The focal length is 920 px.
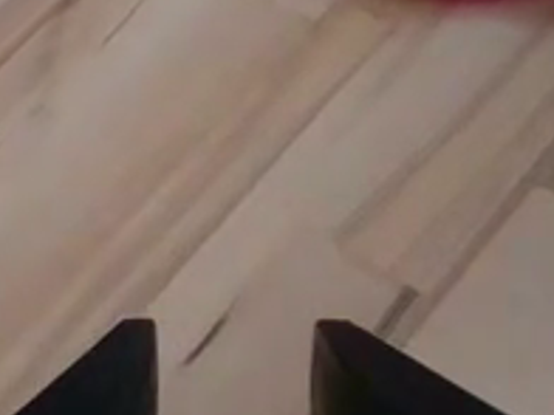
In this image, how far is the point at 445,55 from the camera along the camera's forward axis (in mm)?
323

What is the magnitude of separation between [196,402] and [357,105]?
0.376ft

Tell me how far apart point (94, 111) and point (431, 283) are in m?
0.13

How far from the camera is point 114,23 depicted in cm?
34.4

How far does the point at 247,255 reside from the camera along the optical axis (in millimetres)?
291

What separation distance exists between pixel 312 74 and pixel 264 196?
0.166 feet

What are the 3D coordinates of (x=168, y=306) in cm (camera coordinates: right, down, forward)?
(-3.5, 3.1, 28.5)

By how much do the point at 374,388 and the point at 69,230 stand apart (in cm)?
23.0

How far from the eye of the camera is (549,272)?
281mm

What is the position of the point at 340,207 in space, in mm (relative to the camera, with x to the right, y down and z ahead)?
(19, 0, 298)

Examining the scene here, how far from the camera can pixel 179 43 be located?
337 mm

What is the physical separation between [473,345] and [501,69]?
9.9cm

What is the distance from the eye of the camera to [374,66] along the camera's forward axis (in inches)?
12.73

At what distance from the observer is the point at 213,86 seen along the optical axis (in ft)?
1.07

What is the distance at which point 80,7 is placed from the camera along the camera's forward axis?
0.35 metres

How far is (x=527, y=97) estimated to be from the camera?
1.023 ft

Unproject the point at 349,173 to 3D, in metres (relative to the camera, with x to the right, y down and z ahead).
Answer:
(0.022, -0.011, 0.303)
